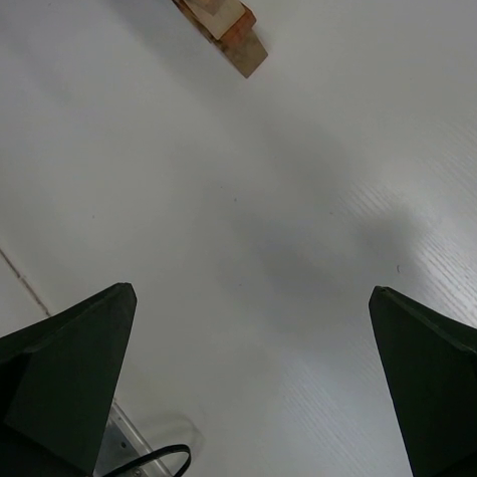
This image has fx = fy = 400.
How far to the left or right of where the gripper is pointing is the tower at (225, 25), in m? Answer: That's 0.018 m left.
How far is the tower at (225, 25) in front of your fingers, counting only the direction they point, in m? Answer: 0.229 m along the approach axis.
